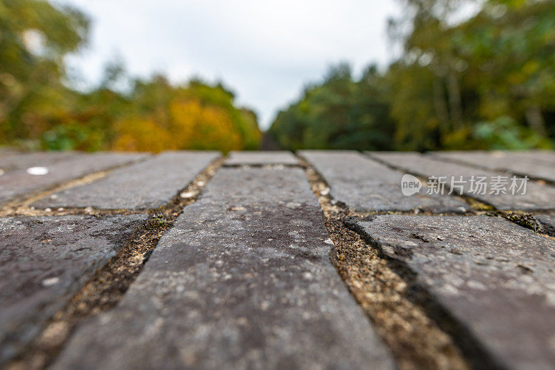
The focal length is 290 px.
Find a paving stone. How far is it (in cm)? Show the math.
Location: (137, 183)
Endpoints: (34, 205), (218, 155)
Span in pixels = √((218 - 34)² + (205 - 155)²) = 191 px
Real span ≈ 21.0 cm
Depth = focal length · real span / span in pixels = 290 · 21.0 / 191 = 31.9 cm
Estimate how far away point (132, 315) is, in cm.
25.8
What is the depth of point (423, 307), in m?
0.26
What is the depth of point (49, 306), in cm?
25.9
